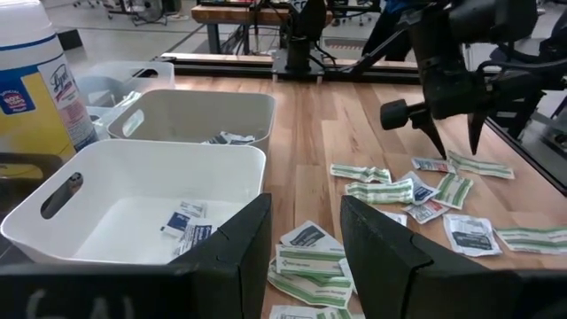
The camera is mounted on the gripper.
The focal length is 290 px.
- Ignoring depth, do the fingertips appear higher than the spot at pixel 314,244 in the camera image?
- yes
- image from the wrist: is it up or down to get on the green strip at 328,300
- down
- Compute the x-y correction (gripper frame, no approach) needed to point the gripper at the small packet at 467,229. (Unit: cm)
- right 19.5 cm, down 12.6 cm
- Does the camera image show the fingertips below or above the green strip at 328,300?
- above
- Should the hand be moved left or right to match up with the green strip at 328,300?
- right
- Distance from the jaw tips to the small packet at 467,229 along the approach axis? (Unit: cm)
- ~18.0 cm
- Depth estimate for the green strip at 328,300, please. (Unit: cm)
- ~24.7 cm
